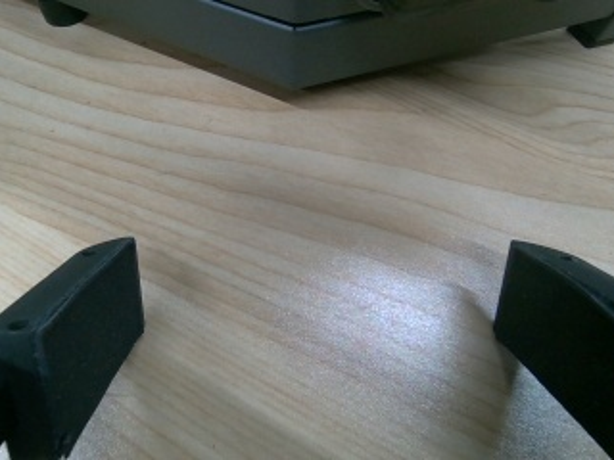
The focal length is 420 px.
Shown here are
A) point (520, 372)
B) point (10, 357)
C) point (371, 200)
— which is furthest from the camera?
point (371, 200)

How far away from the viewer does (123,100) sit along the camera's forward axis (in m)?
0.17

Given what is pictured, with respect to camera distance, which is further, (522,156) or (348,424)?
(522,156)

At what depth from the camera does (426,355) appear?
0.12 metres

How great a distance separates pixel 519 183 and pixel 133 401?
151 mm

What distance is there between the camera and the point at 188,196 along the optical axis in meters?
0.15

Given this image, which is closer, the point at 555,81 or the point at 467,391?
the point at 467,391

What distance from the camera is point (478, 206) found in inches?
6.08

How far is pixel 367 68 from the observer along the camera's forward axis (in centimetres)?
17.1

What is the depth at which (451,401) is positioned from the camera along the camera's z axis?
11.8 centimetres

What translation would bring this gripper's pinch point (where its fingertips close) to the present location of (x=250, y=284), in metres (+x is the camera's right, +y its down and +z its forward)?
(-0.020, 0.011, 0.020)

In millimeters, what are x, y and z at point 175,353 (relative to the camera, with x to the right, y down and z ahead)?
(-37, 35, 115)

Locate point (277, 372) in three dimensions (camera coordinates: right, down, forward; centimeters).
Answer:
(-0.9, 4.1, 11.9)

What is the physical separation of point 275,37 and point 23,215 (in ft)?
0.36

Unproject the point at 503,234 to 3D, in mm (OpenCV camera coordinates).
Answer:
(68, 2, 148)

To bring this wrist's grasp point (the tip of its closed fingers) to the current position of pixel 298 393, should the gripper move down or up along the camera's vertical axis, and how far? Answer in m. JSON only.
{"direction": "down", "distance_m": 0.039}

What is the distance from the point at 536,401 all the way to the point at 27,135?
0.649 ft

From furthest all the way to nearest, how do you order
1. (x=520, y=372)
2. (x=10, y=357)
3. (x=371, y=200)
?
(x=371, y=200) → (x=520, y=372) → (x=10, y=357)

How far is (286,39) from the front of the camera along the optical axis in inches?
5.85

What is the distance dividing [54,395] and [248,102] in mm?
142

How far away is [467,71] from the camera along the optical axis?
0.638 ft

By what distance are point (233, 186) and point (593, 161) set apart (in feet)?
0.46

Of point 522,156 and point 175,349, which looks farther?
point 522,156

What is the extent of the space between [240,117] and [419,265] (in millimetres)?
93

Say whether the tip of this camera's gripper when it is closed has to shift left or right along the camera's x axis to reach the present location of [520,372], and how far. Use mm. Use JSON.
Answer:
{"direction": "right", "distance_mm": 52}

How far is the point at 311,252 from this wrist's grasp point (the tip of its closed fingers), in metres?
0.03

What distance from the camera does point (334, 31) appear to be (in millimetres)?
151
